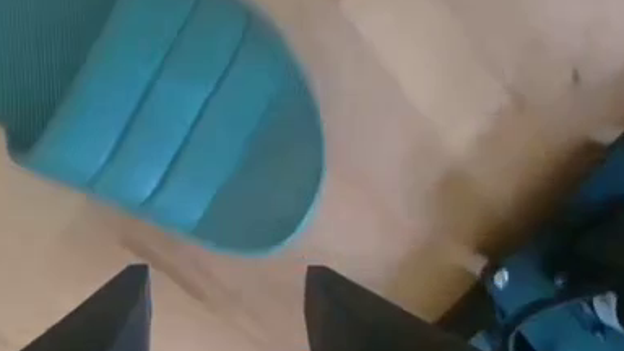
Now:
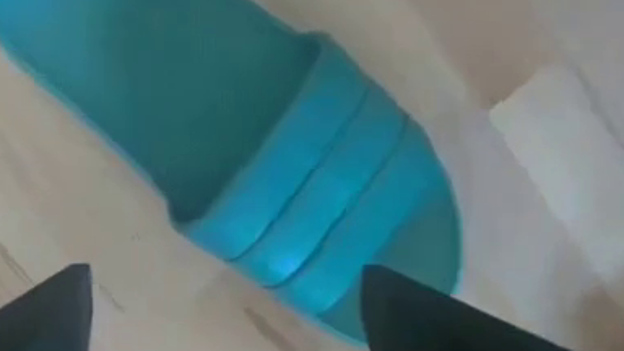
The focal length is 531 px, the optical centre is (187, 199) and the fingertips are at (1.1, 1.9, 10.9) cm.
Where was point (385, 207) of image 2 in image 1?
[240, 109]
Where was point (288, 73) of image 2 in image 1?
out of view
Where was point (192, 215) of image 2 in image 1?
[30, 141]
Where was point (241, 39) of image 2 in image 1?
out of view
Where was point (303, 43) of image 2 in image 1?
out of view
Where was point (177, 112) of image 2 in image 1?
out of view
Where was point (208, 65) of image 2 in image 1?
out of view
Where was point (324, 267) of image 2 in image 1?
[186, 178]
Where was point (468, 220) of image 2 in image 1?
[330, 115]
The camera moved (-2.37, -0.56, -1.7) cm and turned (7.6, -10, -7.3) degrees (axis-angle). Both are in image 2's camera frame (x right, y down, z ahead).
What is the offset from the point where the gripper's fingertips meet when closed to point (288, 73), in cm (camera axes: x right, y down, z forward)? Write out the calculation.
Match in image 1: out of view, so can't triangulate
Estimated depth ≈ 23.7 cm
Right of the camera = (x − centre x) × depth ÷ focal length = (288 − 187) × 23.7 ÷ 531 = 4.5 cm
Down from the camera = (y − centre y) × depth ÷ focal length = (73 − 199) × 23.7 ÷ 531 = -5.6 cm
From the fingertips = (right, down, depth) − fingertips = (4.5, -5.6, 23.7) − (1.1, 1.9, 10.9) = (3.4, -7.5, 12.8) cm
If I closed now, would that point be between the fingertips? no
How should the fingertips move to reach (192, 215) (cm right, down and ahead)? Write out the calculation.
Match in image 1: (30, 141)
Lens distortion: small
With the camera's turn undone = (30, 141) rotated by (-7.6, 10, 7.3) degrees = (131, 200)
Parallax in x = 131 − 192 = -61 px
Pixels from centre = 131 − 187 = -56 px
Depth = (focal length × move right − pixels from centre × move ahead) ÷ parallax = (531 × (-2.37) − (-56) × (-1.7)) ÷ (-61) = (-1258.47 − 95.2) ÷ (-61) = -1353.67 ÷ (-61) = 22.2 cm
Right of the camera = (x − centre x) × depth ÷ focal length = (192 − 187) × 22.2 ÷ 531 = 0.2 cm
Down from the camera = (y − centre y) × depth ÷ focal length = (215 − 199) × 22.2 ÷ 531 = 0.7 cm
From the fingertips = (right, down, depth) − fingertips = (0.2, 0.7, 22.2) − (1.1, 1.9, 10.9) = (-0.9, -1.2, 11.3) cm
If I closed now, would that point be between the fingertips? no
